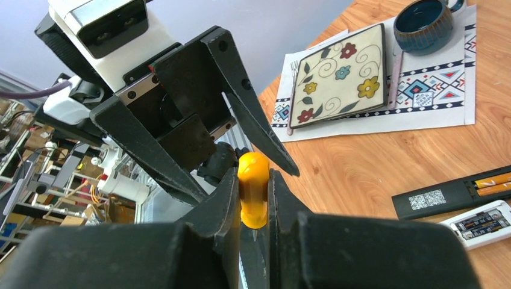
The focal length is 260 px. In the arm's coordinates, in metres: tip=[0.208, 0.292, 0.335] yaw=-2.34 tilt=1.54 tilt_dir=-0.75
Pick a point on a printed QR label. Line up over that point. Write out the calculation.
Printed QR label: at (430, 198)
Going straight down, the gripper lands at: (409, 268)
Error right in the image ~ 0.060 m
Error up in the image ~ 0.076 m
Image right, in the arm's axes = (cos(yaw), sin(yaw)) = (cos(-2.34), sin(-2.34)) = (-0.696, -0.718)
Image up, in the arm's axes = (-sin(yaw), cos(yaw)) = (0.718, -0.696)
Move = error right * image right + error up * image up = 0.060 * (-0.696, -0.718) + 0.076 * (0.718, -0.696) = (0.013, -0.096) m
Target = tip + move = (0.208, 0.292) + (0.013, -0.096) = (0.221, 0.196) m
Length of the move = sqrt(0.013**2 + (-0.096)**2) = 0.097 m
Already lined up (within 0.02 m)? 0.097 >= 0.02, so no
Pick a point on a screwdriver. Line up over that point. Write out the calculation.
Screwdriver: at (254, 162)
Going straight down, the gripper lands at: (409, 268)
Error right in the image ~ 0.023 m (measured parallel to the ground, though from here the point appears left of the landing spot)
Error up in the image ~ -0.010 m (measured parallel to the ground, though from here the point appears above the landing spot)
Image right, in the arm's axes = (cos(yaw), sin(yaw)) = (cos(-2.34), sin(-2.34)) = (-0.696, -0.718)
Image up, in the arm's axes = (-sin(yaw), cos(yaw)) = (0.718, -0.696)
Move = error right * image right + error up * image up = 0.023 * (-0.696, -0.718) + (-0.010) * (0.718, -0.696) = (-0.023, -0.010) m
Target = tip + move = (0.208, 0.292) + (-0.023, -0.010) = (0.185, 0.282) m
Length of the move = sqrt((-0.023)**2 + (-0.010)**2) = 0.025 m
Already lined up (within 0.02 m)? 0.025 >= 0.02, so no
